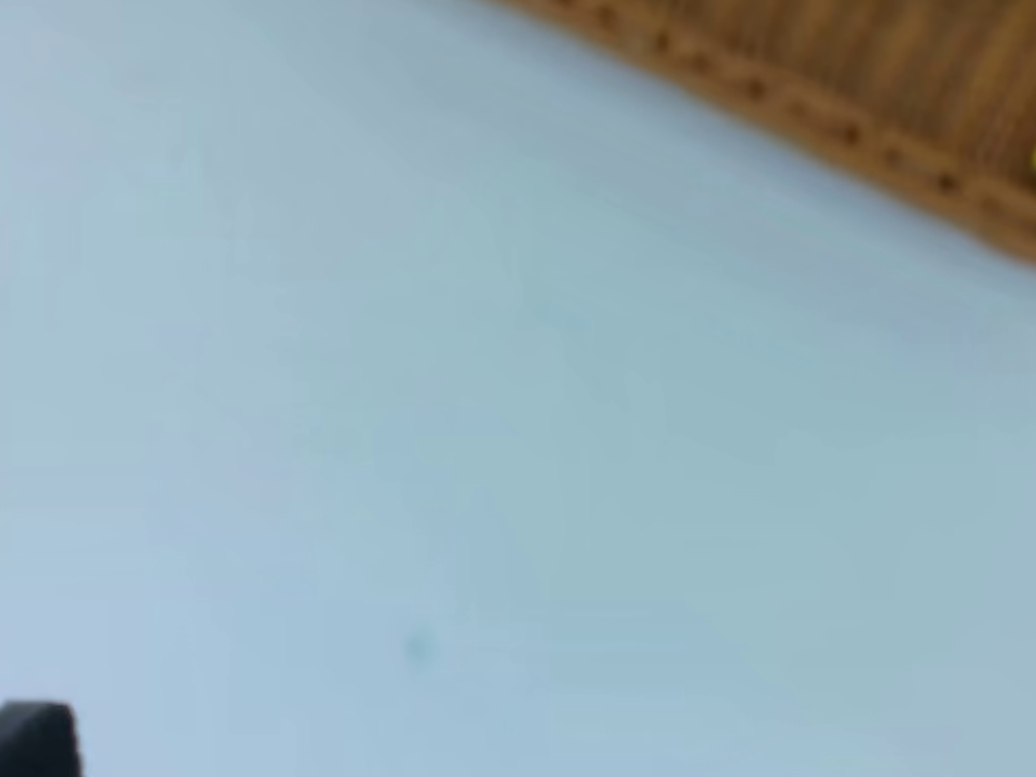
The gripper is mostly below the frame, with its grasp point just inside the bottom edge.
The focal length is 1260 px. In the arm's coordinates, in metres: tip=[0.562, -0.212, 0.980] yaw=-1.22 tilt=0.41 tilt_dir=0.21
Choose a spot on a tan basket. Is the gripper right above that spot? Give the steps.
Tan basket: at (925, 83)
Where the gripper would land: (509, 562)
Offset right in the picture: about 0.113 m
Offset up in the picture: about 0.131 m
Picture right, in the arm's axes = (cos(yaw), sin(yaw)) = (cos(-1.22), sin(-1.22)) = (0.344, -0.939)
Picture up, in the arm's axes = (-sin(yaw), cos(yaw)) = (0.939, 0.344)
Move = offset right * picture right + offset up * picture up = 0.113 * (0.344, -0.939) + 0.131 * (0.939, 0.344) = (0.162, -0.061) m
Target = tip + move = (0.562, -0.212) + (0.162, -0.061) = (0.724, -0.273) m
Length of the move = sqrt(0.162^2 + (-0.061)^2) = 0.173 m
Lined up (within 0.02 m)? 0.173 >= 0.02, so no
